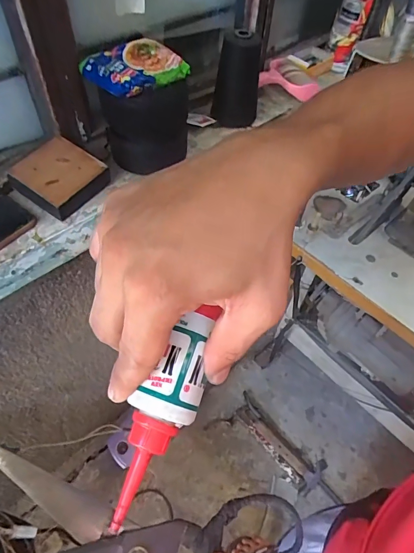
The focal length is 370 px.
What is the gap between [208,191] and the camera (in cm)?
16.5

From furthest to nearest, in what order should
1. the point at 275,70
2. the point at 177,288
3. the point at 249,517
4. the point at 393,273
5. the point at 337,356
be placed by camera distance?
the point at 249,517, the point at 337,356, the point at 393,273, the point at 275,70, the point at 177,288

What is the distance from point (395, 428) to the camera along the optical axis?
1.181 meters

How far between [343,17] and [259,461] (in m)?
1.291

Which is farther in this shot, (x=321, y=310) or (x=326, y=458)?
(x=326, y=458)

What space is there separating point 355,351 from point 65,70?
89.8 cm

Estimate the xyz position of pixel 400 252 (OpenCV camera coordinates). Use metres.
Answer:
(0.473, -0.058, 0.910)

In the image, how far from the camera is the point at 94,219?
0.546m

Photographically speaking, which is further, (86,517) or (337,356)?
(337,356)

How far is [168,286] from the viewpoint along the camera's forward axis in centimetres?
15.3

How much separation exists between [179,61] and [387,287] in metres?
0.640

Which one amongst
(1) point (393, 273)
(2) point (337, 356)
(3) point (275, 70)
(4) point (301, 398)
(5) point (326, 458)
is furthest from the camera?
(4) point (301, 398)

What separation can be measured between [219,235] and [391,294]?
2.585 ft

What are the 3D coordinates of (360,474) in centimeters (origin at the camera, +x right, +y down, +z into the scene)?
(53.3, 69.0, 129.5)

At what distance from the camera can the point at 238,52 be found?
0.618 m

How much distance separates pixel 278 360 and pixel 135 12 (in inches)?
49.01

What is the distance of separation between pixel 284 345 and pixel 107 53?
3.794 ft

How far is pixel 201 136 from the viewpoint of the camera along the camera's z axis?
657 mm

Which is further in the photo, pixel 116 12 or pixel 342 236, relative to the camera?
pixel 342 236

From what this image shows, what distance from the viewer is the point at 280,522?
1187 millimetres

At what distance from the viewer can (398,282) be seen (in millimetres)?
856

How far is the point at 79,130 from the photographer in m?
0.598

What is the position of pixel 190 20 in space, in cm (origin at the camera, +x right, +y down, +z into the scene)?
(-3.2, -48.7, 70.8)
